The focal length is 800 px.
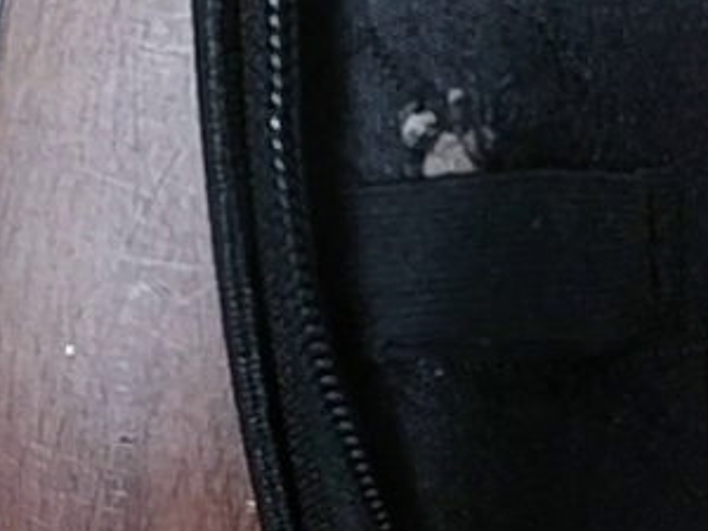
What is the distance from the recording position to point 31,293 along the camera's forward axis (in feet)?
0.304

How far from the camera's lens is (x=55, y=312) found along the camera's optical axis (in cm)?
9.3

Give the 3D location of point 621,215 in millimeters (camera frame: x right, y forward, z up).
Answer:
(29, 82, 5)

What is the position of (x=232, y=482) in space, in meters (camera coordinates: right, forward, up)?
(-0.016, 0.096, -0.026)

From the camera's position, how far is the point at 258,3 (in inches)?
3.12

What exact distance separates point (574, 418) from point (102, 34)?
0.228 feet

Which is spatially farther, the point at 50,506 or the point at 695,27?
the point at 50,506

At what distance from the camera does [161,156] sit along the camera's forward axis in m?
0.089

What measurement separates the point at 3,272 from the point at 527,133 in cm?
6.4

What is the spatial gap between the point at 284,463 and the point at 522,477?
28 mm

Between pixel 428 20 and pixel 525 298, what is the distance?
0.103 ft

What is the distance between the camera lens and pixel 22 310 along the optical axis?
93mm

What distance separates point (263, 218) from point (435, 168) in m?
0.019

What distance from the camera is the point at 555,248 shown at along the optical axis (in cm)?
8.3

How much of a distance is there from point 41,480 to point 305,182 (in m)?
0.053

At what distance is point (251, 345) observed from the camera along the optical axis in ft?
0.290

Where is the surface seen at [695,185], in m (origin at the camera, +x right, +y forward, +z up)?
(0.037, 0.081, 0.009)

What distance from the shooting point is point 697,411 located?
8.6cm

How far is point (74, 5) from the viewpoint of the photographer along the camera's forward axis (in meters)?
0.086
